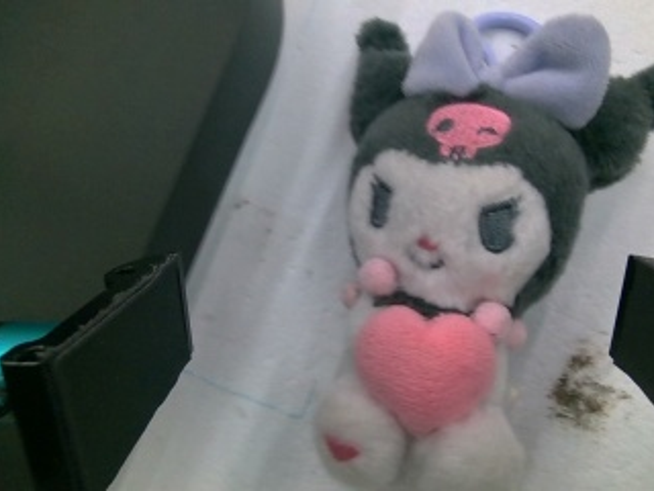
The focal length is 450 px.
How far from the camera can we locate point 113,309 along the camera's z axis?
0.233ft

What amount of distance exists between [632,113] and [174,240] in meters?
0.136

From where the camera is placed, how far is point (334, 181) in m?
0.155

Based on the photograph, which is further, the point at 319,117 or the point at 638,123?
the point at 319,117

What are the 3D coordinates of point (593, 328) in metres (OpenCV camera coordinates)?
(0.083, 0.026, 0.132)

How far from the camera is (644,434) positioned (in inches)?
4.90

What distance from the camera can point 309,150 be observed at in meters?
0.159

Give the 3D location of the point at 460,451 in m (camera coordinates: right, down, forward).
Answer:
(0.027, 0.041, 0.087)

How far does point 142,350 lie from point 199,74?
12.6 centimetres

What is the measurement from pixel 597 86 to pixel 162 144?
143mm

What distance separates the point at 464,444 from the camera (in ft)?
0.286

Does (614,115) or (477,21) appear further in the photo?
(477,21)

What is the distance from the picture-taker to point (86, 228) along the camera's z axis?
0.553 ft

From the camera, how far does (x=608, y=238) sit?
5.34 inches

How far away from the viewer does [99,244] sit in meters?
0.167

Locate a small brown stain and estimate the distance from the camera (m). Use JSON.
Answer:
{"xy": [581, 389], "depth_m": 0.130}

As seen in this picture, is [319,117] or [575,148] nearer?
[575,148]

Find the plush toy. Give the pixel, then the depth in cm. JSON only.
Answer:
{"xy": [450, 256], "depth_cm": 9.6}

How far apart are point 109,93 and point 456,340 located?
16.1 centimetres
